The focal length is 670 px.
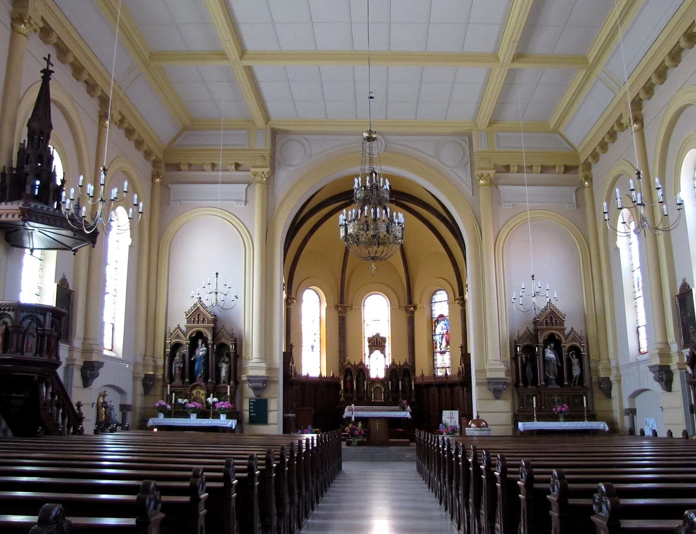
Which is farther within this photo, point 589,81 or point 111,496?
point 589,81

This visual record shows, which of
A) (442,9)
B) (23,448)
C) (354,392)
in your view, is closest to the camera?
(23,448)

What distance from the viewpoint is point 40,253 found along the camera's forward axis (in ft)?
39.6

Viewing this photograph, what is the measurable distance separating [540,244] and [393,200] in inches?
201

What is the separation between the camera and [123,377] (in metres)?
15.7

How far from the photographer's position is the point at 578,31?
44.7 ft

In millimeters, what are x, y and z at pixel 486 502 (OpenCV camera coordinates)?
(1177, 2000, 5690)

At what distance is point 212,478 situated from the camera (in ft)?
15.5

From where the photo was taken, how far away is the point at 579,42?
552 inches

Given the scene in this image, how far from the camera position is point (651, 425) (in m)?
14.3

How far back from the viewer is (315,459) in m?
9.50

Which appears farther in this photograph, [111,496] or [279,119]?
[279,119]

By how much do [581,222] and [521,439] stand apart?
27.2 ft

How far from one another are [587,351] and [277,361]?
7.87 metres

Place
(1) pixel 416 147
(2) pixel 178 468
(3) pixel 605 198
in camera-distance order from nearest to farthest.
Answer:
1. (2) pixel 178 468
2. (3) pixel 605 198
3. (1) pixel 416 147

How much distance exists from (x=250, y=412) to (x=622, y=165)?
10.6 metres

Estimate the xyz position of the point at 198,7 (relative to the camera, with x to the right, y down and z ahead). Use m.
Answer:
(-2.91, -5.03, 12.97)

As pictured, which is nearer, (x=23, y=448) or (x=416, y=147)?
(x=23, y=448)

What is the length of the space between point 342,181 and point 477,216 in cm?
621

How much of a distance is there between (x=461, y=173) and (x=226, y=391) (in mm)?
8388

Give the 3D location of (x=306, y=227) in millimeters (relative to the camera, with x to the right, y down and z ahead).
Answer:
(-1579, -1502, 25619)

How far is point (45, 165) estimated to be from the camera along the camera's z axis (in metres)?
10.2

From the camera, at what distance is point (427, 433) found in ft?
47.1
